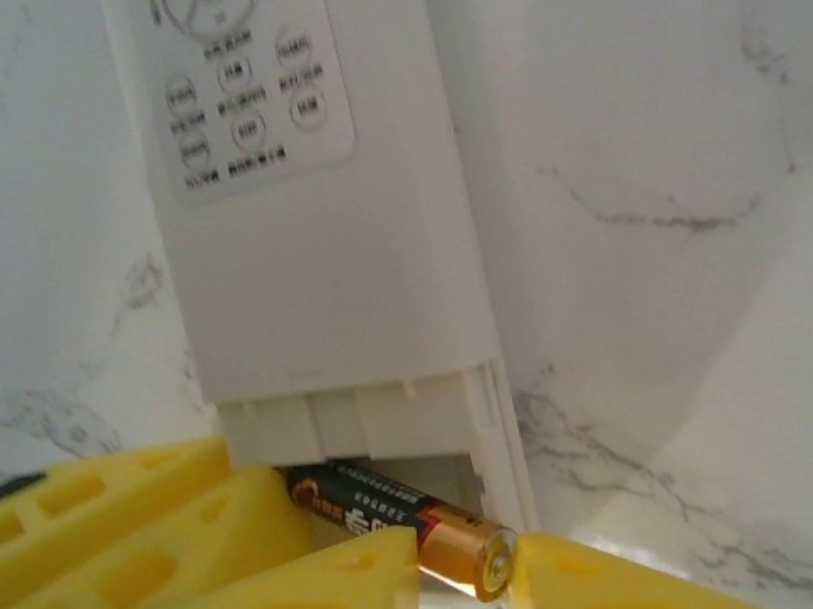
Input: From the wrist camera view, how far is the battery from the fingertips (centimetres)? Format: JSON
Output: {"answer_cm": 0.2}
